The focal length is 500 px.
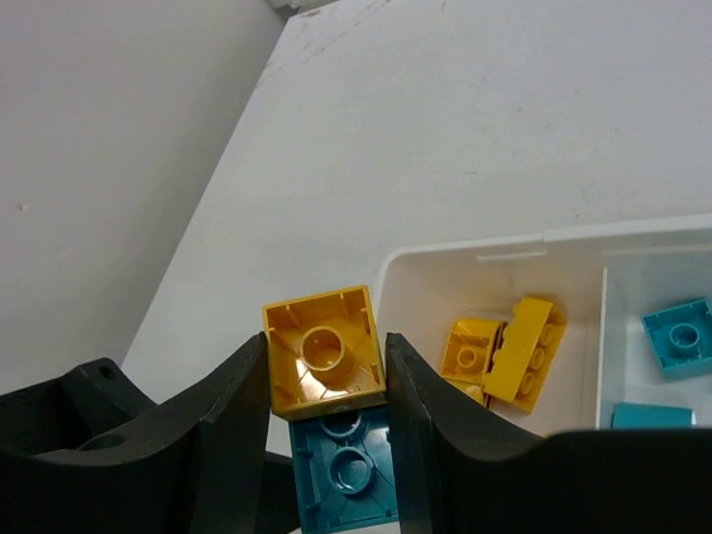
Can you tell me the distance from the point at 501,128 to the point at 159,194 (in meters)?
0.490

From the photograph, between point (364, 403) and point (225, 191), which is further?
point (225, 191)

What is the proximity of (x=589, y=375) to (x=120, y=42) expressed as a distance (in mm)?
664

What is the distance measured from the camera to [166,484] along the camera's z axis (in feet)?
0.195

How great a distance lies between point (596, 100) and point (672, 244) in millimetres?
192

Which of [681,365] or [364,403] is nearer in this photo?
[364,403]

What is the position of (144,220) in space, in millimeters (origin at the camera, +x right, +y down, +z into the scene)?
(-295, -64, 692)

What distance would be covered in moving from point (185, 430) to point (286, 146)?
552 mm

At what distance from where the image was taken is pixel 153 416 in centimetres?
8.6

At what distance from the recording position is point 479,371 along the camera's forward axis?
31.8 cm

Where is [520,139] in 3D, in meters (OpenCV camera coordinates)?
(0.130, -0.101, 0.399)

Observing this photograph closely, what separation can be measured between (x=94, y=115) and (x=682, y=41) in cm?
62.4

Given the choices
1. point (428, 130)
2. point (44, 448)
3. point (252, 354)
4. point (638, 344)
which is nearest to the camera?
point (252, 354)

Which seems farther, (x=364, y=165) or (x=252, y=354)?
(x=364, y=165)

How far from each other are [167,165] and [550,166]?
0.534m

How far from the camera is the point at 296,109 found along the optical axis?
2.038 ft

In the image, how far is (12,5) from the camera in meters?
0.553

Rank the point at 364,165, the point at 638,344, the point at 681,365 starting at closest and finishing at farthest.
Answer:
the point at 681,365, the point at 638,344, the point at 364,165

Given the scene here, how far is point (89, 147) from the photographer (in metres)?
0.628

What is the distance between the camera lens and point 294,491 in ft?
0.607

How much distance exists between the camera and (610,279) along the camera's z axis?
254 mm

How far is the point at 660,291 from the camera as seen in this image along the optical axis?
0.260 m

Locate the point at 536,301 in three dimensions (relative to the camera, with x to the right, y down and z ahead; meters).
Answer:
(0.108, 0.021, 0.299)
